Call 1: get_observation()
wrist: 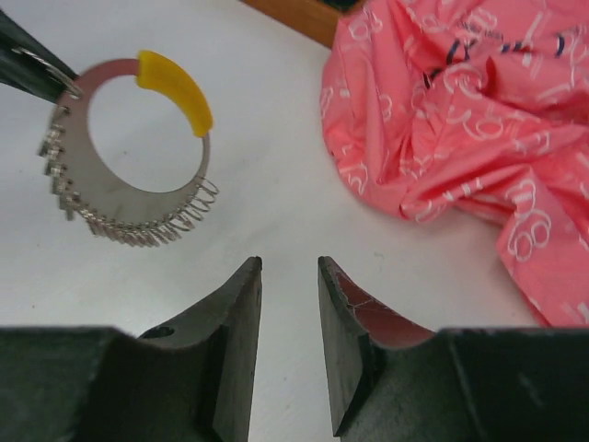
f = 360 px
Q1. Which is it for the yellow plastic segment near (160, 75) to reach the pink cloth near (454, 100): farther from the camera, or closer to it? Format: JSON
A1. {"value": "farther"}

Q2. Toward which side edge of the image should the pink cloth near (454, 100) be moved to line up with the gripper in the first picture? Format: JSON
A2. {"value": "left"}

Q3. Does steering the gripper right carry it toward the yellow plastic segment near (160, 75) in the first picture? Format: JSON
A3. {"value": false}

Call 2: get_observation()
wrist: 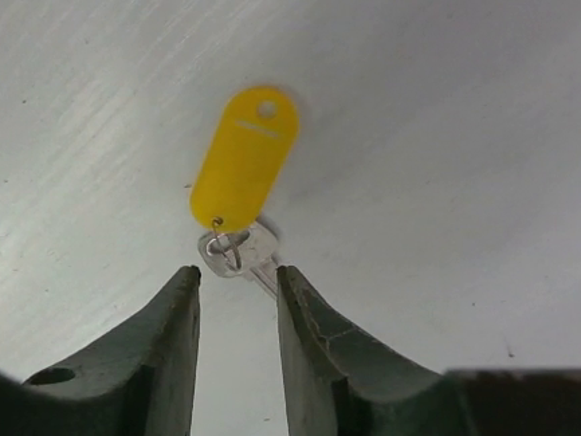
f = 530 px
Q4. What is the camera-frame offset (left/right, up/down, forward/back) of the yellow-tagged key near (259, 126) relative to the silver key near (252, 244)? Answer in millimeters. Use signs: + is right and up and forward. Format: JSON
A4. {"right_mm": 1, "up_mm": 35, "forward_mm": -27}

